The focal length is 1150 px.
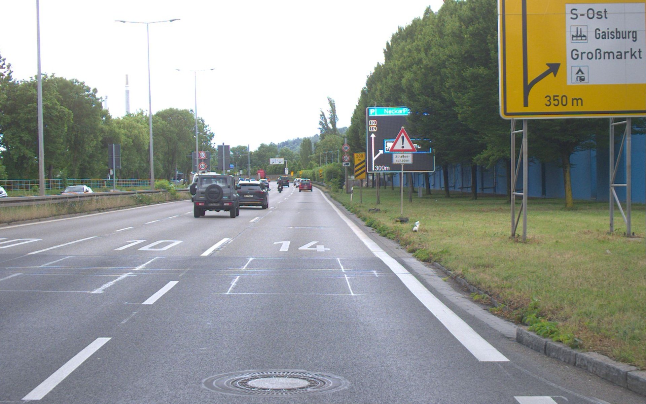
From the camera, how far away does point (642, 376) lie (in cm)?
812

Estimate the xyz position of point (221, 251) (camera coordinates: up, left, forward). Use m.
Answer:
(-1.07, 1.99, 23.10)

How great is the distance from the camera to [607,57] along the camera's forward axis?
22.3 metres

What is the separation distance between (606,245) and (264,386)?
44.7 ft

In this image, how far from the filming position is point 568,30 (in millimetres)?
22307

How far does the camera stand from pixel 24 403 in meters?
7.72

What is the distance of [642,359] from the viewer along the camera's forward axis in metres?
8.49

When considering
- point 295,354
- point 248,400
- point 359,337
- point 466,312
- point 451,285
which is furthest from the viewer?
point 451,285

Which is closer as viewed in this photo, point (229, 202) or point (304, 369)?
point (304, 369)

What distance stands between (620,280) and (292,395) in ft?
25.2

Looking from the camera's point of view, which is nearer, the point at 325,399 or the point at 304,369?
the point at 325,399

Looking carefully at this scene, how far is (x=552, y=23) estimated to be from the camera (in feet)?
73.2

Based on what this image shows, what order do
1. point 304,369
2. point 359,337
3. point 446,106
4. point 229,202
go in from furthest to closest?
point 446,106 → point 229,202 → point 359,337 → point 304,369

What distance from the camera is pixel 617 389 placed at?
27.3ft

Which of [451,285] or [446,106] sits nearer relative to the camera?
[451,285]

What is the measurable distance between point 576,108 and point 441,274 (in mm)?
5616

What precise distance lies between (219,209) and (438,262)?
78.6 feet

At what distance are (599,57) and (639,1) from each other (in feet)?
4.34

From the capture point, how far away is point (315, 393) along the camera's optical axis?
821cm

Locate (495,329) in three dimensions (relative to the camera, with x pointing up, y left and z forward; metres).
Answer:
(-1.32, -1.76, 11.63)

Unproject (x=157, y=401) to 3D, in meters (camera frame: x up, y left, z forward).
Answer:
(-1.37, 1.11, 7.81)

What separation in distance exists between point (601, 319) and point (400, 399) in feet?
10.5

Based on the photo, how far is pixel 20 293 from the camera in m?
14.6
